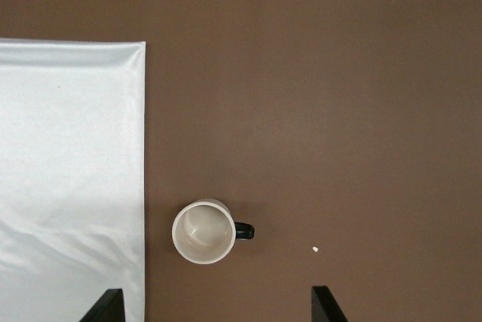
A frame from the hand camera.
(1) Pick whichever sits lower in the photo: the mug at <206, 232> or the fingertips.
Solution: the fingertips
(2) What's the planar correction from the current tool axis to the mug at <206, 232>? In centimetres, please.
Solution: left: 4.4; down: 8.3
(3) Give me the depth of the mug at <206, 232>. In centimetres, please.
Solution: 55.2
